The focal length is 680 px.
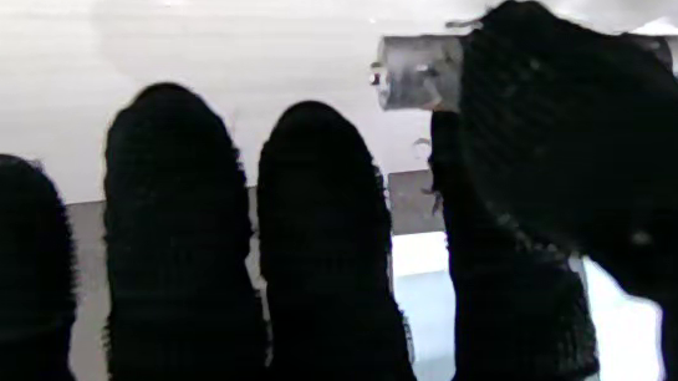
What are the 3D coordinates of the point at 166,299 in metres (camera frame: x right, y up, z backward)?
(-0.023, -0.014, -0.093)

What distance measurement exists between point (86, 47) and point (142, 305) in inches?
4.06

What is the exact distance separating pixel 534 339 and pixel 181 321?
0.051m

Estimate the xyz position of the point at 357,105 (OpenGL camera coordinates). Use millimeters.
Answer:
(8, 35, -273)

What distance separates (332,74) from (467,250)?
13.5 cm

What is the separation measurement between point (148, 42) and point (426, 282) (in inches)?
14.14

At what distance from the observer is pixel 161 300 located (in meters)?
0.093

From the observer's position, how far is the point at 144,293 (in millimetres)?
93

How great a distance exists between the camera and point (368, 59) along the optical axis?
0.713 ft

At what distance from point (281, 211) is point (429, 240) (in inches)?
15.80

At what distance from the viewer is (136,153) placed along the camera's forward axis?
3.70 inches

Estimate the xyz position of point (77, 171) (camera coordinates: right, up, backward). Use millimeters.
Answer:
(-119, 10, -320)

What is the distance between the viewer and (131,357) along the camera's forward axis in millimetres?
93

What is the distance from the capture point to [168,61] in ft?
0.633

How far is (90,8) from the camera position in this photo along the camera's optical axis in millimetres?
151

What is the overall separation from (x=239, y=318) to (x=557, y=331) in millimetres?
47

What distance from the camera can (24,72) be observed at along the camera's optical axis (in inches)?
7.37

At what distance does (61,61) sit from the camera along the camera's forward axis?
0.599 ft
